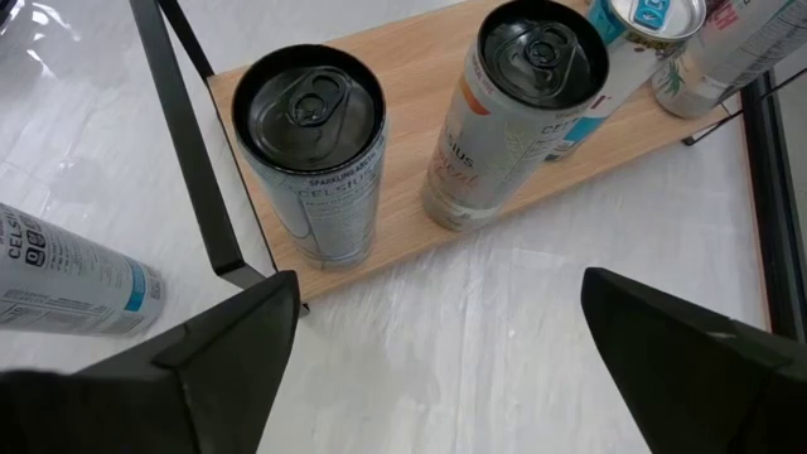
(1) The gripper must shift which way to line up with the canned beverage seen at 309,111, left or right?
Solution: left
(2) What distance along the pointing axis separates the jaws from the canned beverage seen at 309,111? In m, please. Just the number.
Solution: 0.056
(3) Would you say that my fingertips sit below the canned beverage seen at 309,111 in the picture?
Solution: Yes.
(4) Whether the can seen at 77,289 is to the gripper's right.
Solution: No.
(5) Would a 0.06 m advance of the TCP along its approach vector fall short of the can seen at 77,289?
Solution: Yes.
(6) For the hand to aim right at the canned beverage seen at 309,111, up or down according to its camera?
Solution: up
